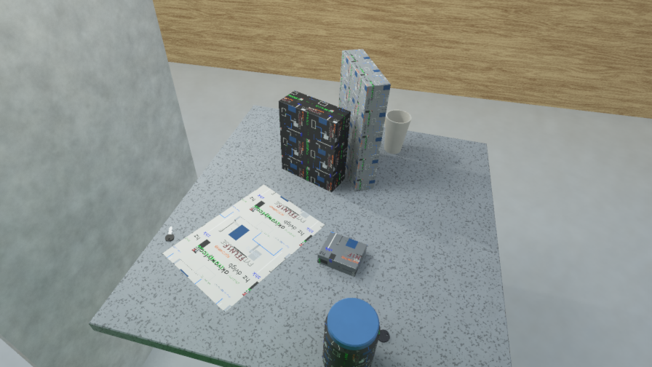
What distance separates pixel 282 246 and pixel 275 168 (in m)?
0.271

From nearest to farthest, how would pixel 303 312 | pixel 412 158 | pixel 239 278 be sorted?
pixel 303 312 < pixel 239 278 < pixel 412 158

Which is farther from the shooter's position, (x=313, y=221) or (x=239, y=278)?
(x=313, y=221)

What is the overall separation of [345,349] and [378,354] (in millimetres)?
144

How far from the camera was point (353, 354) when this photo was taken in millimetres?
566

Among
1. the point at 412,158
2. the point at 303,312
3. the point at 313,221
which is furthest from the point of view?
the point at 412,158

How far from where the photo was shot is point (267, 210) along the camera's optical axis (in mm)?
933

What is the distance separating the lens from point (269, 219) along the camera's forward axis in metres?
0.910

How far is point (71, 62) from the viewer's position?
912mm

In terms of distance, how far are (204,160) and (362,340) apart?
2.051 meters

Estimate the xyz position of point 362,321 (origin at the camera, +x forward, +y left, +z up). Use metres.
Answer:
(0.584, -0.055, -0.211)

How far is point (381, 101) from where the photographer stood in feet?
2.701

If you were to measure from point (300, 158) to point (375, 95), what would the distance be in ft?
0.884

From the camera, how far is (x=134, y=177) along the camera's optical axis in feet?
4.001

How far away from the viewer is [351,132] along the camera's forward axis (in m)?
0.943

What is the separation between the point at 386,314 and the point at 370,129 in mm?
396

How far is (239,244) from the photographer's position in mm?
852

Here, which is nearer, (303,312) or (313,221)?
(303,312)

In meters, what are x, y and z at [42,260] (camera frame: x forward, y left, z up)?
(0.937, 0.694, -0.188)

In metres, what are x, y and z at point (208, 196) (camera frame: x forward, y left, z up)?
(0.959, 0.295, -0.034)

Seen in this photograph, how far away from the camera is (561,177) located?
7.913 ft

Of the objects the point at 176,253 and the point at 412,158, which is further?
the point at 412,158
